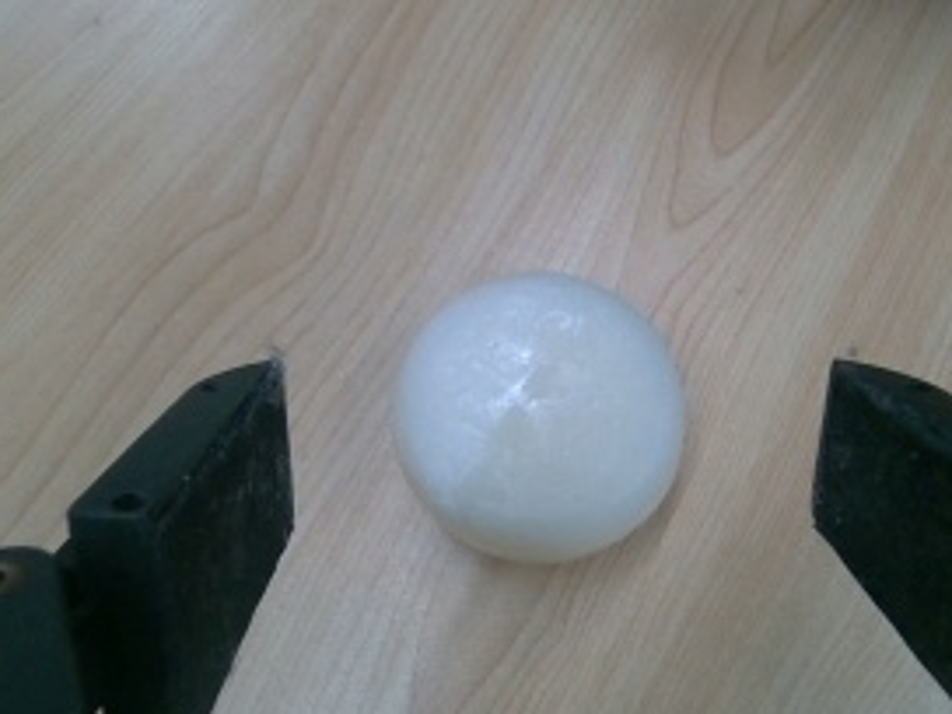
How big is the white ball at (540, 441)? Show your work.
Physical size ≈ 6.4 cm
Opposite edges: (540, 274), (540, 561)
Size in the image = 561 - 274 = 287 px
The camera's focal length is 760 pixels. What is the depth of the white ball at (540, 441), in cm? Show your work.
Depth = focal length * physical size / size in the image = 760 * 6.4 / 287 = 16.9 cm
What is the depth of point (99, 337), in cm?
21.9
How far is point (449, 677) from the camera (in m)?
0.178
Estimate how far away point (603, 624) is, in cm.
17.9
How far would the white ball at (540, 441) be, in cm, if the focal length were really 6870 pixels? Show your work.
Depth = focal length * physical size / size in the image = 6870 * 6.4 / 287 = 153.2 cm
